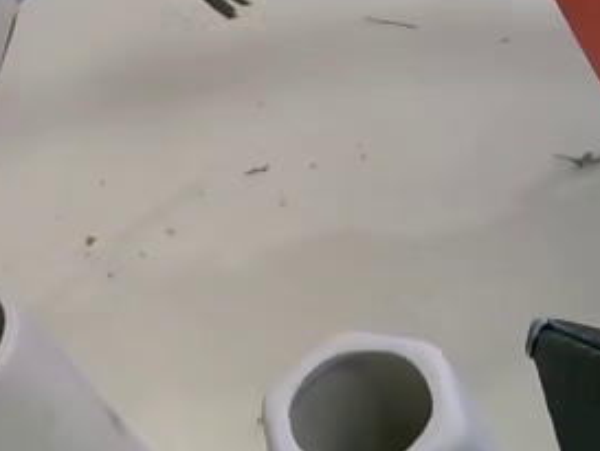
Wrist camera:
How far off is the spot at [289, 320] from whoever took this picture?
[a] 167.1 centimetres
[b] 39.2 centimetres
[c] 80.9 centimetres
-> [b] 39.2 centimetres
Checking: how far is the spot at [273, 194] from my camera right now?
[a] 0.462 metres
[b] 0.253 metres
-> [a] 0.462 metres
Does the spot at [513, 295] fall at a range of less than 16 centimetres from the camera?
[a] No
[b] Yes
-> [a] No
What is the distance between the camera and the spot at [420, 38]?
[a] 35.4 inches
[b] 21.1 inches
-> [b] 21.1 inches
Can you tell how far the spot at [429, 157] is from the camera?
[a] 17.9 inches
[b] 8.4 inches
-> [a] 17.9 inches
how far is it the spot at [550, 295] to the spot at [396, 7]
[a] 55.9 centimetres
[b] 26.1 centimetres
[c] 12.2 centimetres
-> [b] 26.1 centimetres
